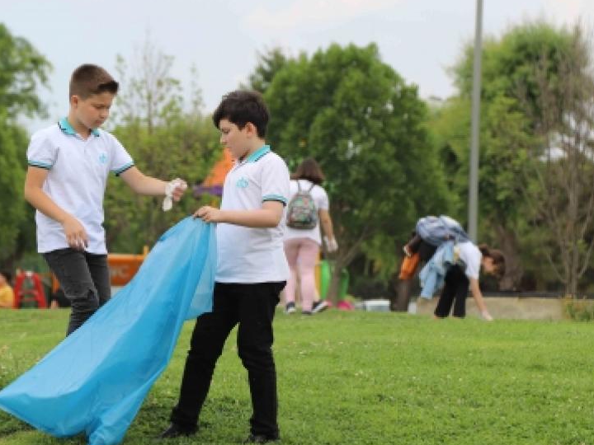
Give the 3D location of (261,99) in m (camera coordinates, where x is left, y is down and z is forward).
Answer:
(0.20, -0.72, 7.51)

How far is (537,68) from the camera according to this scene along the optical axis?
3467 cm

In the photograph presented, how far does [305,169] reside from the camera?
1595 cm

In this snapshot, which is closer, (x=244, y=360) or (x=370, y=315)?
(x=244, y=360)

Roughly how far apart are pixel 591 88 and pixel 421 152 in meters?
10.8

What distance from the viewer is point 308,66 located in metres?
40.6

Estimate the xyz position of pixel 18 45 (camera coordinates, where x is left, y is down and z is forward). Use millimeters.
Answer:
(13858, -8817, 63648)

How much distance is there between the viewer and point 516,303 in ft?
71.5

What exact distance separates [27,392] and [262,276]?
149 cm

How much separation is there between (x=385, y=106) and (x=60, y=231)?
108ft

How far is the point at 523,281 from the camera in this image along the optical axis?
2349 inches

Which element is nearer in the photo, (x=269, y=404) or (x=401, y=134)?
(x=269, y=404)

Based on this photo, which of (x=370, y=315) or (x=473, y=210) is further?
(x=473, y=210)

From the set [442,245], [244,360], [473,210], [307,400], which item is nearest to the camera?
[244,360]

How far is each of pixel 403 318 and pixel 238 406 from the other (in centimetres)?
775

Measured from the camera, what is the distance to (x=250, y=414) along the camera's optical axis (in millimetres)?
8200

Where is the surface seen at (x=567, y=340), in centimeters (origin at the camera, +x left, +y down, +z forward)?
(-248, 109, 1193)

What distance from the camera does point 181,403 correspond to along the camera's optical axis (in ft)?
24.9

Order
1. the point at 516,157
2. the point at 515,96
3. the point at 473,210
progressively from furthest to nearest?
the point at 515,96
the point at 516,157
the point at 473,210

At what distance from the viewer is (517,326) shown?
45.2 feet

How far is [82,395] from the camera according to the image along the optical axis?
23.4ft

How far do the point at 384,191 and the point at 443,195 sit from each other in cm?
270

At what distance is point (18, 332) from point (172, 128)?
21.4 meters
